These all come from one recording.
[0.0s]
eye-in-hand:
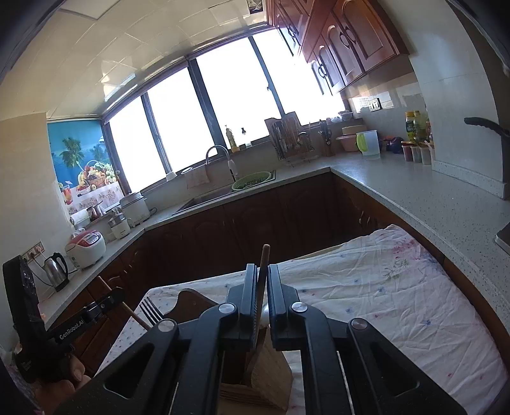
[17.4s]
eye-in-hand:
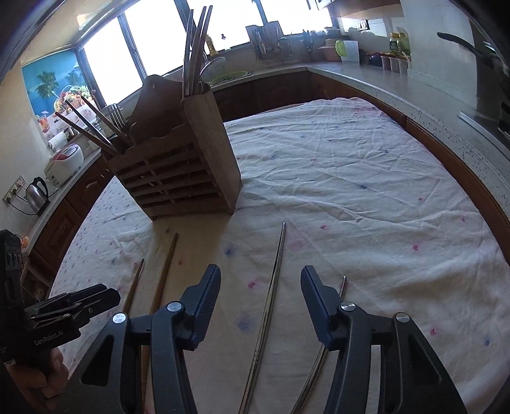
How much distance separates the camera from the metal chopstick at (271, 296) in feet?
0.5 ft
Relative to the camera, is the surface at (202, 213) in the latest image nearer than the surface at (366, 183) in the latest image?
no
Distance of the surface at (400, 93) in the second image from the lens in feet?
0.9 ft
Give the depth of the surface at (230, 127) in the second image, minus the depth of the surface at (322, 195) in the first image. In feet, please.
-2.4 ft
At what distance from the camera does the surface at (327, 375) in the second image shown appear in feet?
0.3 ft
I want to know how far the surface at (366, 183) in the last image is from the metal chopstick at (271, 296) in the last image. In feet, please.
0.6 ft
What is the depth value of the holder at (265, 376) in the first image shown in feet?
0.5 ft
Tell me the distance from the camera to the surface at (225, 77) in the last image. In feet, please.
3.8 ft
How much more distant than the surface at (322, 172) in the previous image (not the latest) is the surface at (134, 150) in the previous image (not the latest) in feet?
2.5 ft
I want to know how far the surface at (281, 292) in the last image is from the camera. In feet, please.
0.5 ft
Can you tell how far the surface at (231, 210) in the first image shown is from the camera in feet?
4.2 ft
